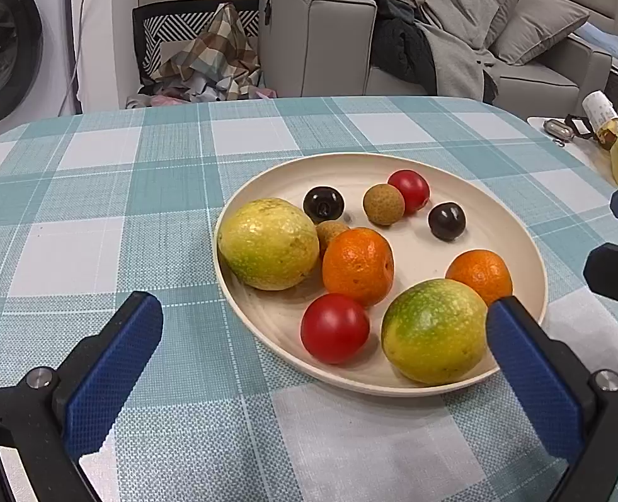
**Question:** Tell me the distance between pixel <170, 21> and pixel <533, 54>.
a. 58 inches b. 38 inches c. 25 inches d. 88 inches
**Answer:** a

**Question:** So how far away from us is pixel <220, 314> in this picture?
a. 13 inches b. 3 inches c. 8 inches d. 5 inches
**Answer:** c

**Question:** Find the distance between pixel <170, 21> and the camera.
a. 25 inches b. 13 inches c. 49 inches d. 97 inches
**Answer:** c

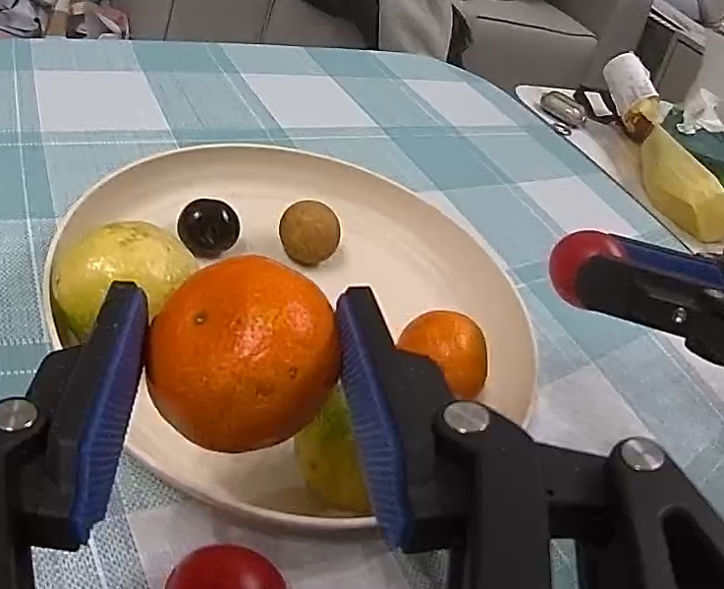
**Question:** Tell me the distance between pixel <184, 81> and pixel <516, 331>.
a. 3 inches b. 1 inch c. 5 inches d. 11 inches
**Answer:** d

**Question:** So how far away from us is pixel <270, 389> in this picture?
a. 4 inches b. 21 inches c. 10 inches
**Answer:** a

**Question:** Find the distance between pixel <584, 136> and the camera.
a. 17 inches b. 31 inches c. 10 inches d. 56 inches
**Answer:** b

